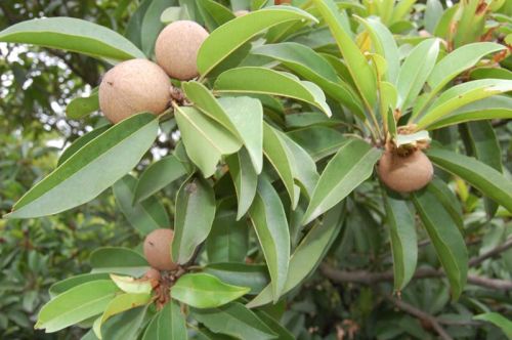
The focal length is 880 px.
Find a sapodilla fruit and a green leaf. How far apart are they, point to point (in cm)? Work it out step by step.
Sapodilla fruit: at (133, 89), depth ≈ 62.7 cm
Green leaf: at (90, 169), depth ≈ 62.0 cm
Gap across the image ≈ 6.4 cm
Depth gap = 62.7 − 62.0 = 0.7 cm
Distance = √(gap across the image² + depth gap²) = √(6.4² + 0.7²) = 6.4 cm
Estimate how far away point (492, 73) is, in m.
0.767
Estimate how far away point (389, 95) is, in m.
0.679
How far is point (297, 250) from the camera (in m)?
0.738
